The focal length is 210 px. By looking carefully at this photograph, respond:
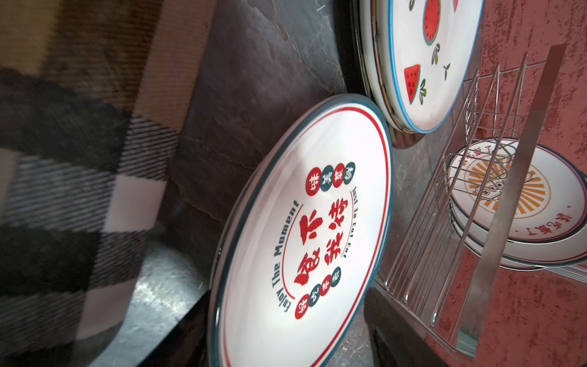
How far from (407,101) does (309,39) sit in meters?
0.11

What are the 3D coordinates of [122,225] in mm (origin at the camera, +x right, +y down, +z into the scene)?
(-52, 12, 63)

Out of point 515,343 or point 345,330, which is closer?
point 345,330

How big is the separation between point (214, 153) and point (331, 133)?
0.07 m

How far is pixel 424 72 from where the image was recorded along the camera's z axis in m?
0.20

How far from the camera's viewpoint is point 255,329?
0.407 feet

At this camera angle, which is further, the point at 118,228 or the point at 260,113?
the point at 260,113

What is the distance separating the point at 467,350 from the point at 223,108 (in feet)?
0.90

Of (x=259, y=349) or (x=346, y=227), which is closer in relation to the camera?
(x=259, y=349)

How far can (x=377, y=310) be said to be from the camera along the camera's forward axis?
80 mm

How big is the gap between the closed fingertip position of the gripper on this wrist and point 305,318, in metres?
0.09

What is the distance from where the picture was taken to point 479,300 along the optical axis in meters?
0.19

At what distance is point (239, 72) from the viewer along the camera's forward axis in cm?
11.4

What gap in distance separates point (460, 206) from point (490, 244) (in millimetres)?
178

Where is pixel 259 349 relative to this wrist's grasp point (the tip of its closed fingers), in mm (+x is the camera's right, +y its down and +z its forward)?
(-19, 45, 32)

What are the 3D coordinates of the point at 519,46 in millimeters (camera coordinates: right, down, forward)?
(465, -259, 418)

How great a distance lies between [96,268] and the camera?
6.1 cm

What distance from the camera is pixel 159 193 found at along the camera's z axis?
7.1 centimetres

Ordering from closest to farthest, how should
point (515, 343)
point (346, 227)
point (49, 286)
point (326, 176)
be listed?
point (49, 286), point (326, 176), point (346, 227), point (515, 343)

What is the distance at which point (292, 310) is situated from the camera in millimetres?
155

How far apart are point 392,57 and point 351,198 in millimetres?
100

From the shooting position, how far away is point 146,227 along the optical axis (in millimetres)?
70

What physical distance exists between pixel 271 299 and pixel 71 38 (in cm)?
14.0

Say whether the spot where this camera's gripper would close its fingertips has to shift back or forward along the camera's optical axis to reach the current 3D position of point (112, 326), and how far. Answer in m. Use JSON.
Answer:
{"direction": "back", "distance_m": 0.024}

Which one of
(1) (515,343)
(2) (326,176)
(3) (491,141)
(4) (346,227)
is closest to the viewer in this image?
(2) (326,176)

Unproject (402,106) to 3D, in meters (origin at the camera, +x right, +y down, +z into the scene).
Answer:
(0.085, -0.054, 0.156)

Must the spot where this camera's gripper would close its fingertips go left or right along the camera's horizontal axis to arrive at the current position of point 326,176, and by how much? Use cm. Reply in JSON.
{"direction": "right", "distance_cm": 2.6}
